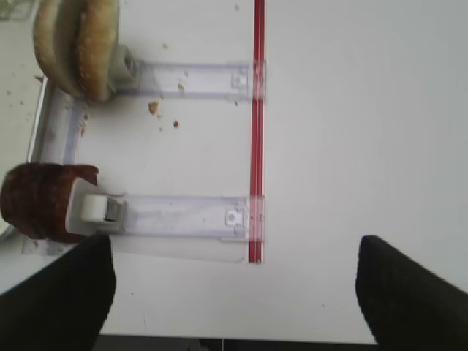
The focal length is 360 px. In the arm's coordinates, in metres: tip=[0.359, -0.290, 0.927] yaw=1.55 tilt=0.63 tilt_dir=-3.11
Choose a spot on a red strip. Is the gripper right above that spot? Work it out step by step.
Red strip: at (259, 25)
Going straight down, the gripper lands at: (241, 258)
Gap right in the image ≈ 0.016 m
Gap up in the image ≈ 0.220 m
Image right, in the arm's axes = (cos(yaw), sin(yaw)) = (cos(1.55), sin(1.55)) = (0.021, 1.000)
Image up, in the arm's axes = (-sin(yaw), cos(yaw)) = (-1.000, 0.021)
Move = gap right × image right + gap up × image up = 0.016 × (0.021, 1.000) + 0.220 × (-1.000, 0.021) = (-0.220, 0.021) m
Goal = tip + move = (0.359, -0.290) + (-0.220, 0.021) = (0.139, -0.269) m
Length of the move = √((-0.220)² + 0.021²) = 0.221 m
Lined up (within 0.02 m)? 0.221 ≥ 0.02, so no
